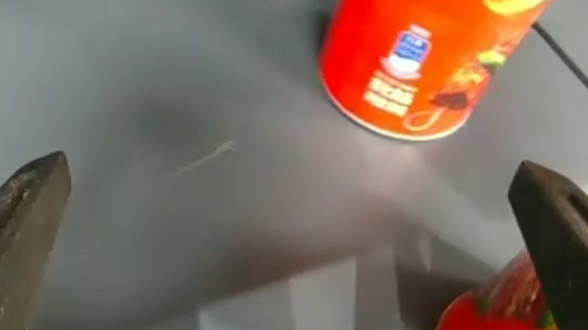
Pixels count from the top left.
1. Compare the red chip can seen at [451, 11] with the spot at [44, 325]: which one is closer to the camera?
spot at [44, 325]
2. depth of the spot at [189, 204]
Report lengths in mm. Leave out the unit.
193
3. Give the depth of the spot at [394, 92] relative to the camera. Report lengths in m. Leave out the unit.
0.217
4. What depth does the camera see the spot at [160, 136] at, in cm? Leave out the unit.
20.7
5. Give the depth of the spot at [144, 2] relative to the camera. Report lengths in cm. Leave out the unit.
24.8
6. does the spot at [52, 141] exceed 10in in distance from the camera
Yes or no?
no
